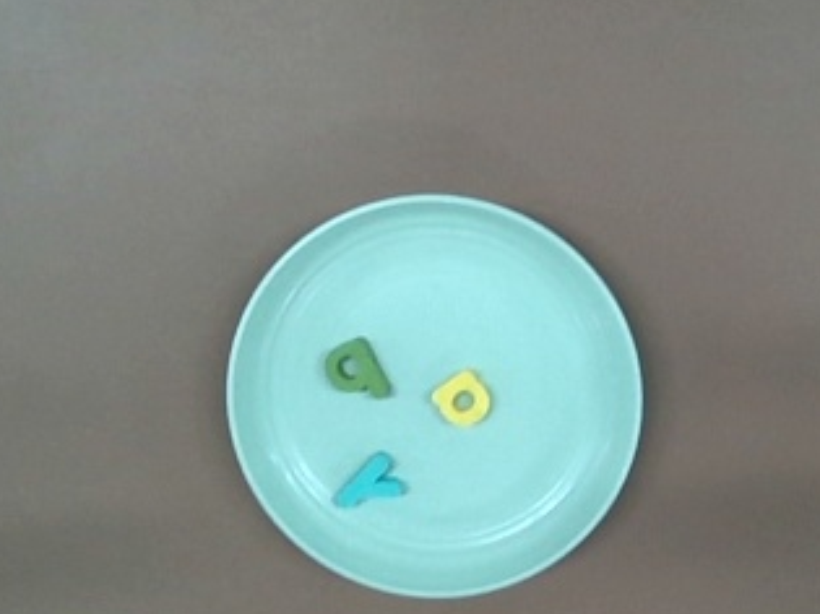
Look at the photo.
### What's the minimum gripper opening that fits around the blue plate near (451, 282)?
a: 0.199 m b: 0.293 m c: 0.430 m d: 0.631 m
a

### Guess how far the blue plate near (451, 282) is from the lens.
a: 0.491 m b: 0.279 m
a

